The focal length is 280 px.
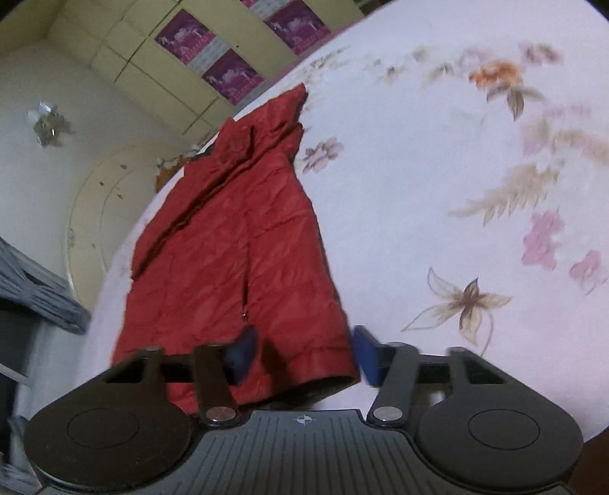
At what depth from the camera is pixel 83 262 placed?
44.04 inches

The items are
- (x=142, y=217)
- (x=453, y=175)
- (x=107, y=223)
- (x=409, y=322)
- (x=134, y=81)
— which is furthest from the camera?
(x=134, y=81)

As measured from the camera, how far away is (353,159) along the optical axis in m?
0.254

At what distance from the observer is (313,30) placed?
1.782 m

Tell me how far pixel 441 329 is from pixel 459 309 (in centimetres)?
1.4

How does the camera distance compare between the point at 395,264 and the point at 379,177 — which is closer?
the point at 395,264

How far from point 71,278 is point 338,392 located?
1485mm

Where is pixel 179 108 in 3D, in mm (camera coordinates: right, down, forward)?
(-1195, -1444, 2172)

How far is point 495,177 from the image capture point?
0.481 ft

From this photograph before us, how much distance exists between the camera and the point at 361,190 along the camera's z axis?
0.227m

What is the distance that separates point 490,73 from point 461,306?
0.757 feet

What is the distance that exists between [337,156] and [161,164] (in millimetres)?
2122

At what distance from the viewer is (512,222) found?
0.129 m

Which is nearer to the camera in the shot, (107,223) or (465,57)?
(465,57)

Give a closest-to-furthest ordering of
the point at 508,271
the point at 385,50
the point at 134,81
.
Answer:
the point at 508,271
the point at 385,50
the point at 134,81

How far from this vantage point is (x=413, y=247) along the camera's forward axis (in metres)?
0.169

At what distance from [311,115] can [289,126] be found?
4.5cm

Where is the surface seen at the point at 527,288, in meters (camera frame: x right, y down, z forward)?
(0.112, 0.013, 0.110)

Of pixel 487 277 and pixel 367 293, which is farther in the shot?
pixel 367 293

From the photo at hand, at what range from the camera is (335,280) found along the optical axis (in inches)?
7.82

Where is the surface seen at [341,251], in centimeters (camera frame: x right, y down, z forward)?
(2.6, -0.8, 20.9)

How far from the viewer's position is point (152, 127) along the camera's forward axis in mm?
2045

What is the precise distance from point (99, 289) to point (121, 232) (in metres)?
0.417
